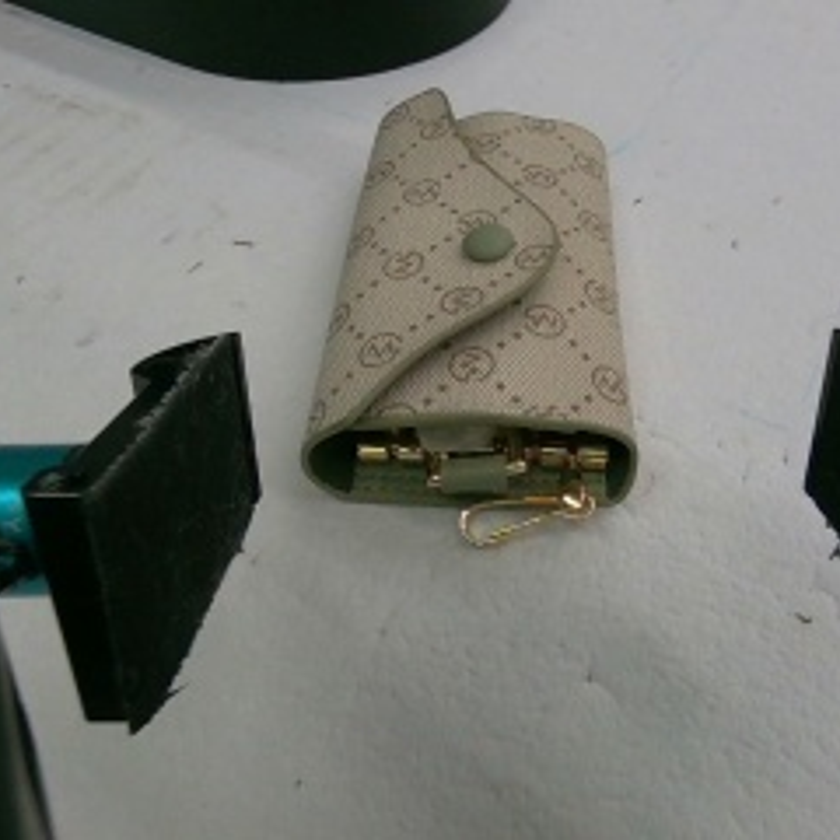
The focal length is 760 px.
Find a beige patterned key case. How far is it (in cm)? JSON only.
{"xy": [470, 404], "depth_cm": 13.6}
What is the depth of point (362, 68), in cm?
24.7
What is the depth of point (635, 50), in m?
0.258
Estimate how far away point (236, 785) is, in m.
0.120
